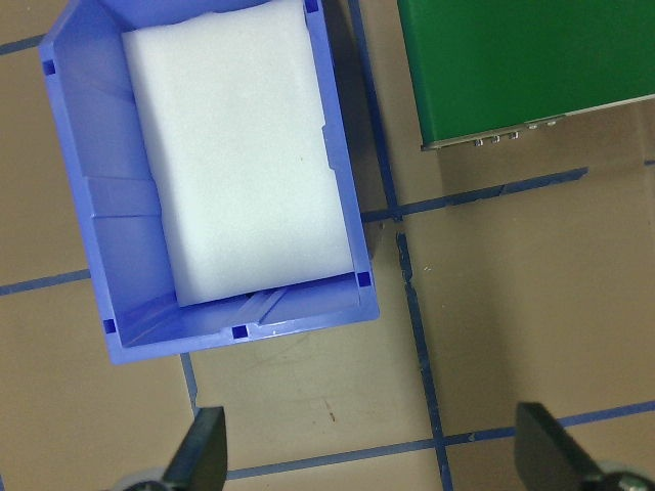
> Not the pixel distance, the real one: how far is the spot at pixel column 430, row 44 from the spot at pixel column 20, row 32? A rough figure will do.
402 millimetres.
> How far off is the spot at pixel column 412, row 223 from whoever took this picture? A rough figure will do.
456 millimetres.
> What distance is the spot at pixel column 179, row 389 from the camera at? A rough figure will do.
493 millimetres.
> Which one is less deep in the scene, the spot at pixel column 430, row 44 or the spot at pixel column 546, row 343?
The spot at pixel column 430, row 44.
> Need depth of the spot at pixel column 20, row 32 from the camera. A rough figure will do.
469 millimetres.
